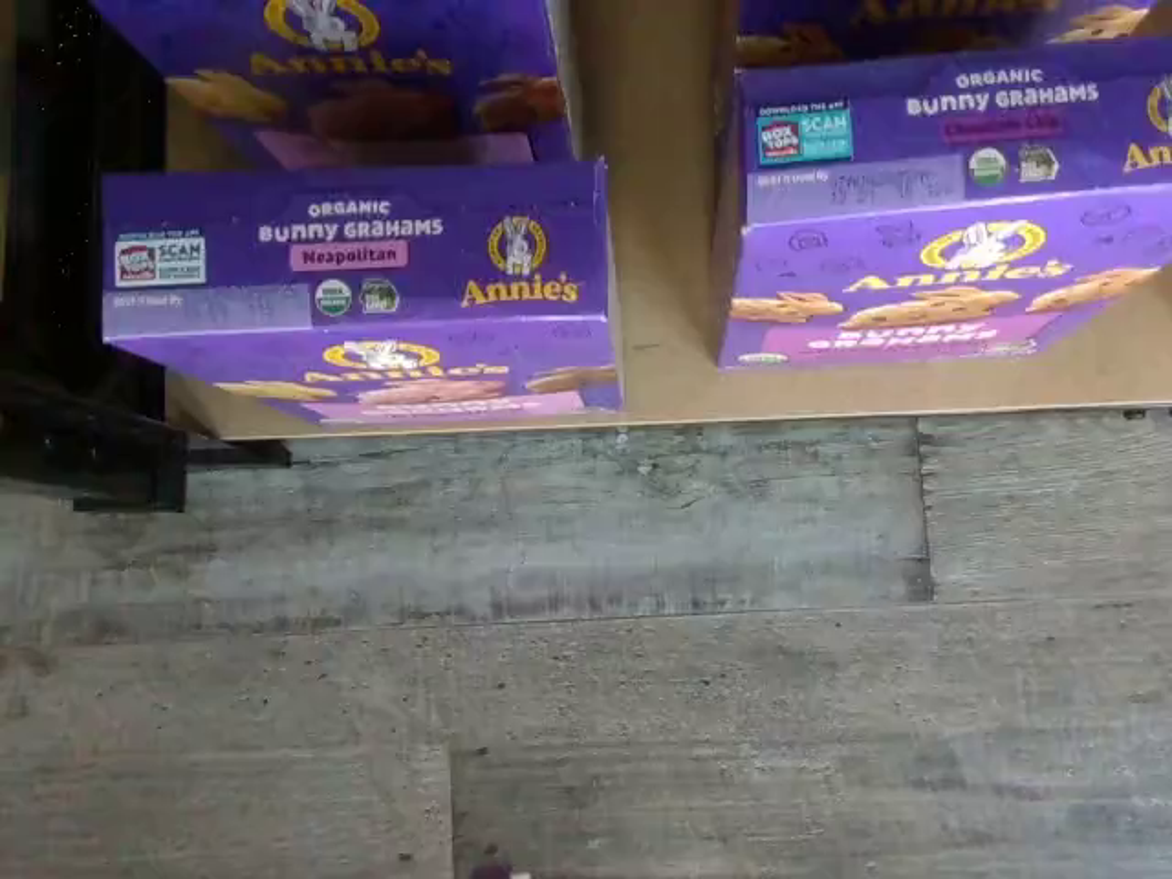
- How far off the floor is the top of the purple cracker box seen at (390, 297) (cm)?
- ~27.6 cm
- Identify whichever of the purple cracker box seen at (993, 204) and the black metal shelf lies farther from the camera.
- the black metal shelf
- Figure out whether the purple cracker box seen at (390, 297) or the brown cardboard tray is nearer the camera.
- the purple cracker box
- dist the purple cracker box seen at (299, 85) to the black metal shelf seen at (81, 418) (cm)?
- ~15.9 cm
